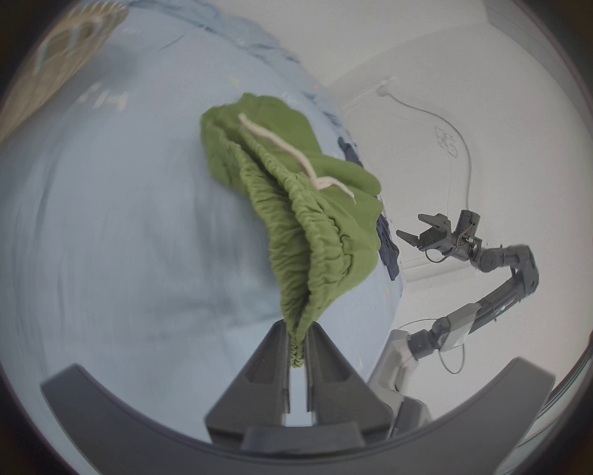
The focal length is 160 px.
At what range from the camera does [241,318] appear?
11.2 centimetres

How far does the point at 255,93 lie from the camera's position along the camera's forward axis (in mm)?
239

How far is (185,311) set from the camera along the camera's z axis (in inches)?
3.34

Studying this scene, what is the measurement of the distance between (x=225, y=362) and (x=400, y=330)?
1.863ft

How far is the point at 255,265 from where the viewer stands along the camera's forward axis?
5.43 inches

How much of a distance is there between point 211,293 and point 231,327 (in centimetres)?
2.9

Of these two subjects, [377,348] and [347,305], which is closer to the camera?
[347,305]

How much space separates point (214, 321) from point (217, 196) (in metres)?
0.100

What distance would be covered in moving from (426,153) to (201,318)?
1.155 meters

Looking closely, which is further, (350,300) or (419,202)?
(419,202)

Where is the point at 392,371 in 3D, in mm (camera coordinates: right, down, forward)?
(235, 327, 283)

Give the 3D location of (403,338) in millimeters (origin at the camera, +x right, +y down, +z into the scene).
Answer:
(332, 312, 386)

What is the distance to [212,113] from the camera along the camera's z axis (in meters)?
0.111

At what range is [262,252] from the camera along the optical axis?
0.489ft

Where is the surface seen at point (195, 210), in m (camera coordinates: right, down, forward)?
(-0.078, -0.021, 0.111)

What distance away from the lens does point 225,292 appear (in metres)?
0.110

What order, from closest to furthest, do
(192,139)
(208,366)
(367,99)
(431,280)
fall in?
(208,366), (192,139), (431,280), (367,99)

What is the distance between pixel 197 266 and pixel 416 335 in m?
0.577

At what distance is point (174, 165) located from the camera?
10.4 cm

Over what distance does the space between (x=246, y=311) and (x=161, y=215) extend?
95 mm

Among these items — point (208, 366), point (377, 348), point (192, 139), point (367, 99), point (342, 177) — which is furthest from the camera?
point (367, 99)

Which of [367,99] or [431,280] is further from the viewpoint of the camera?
[367,99]

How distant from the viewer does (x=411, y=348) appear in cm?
34.4
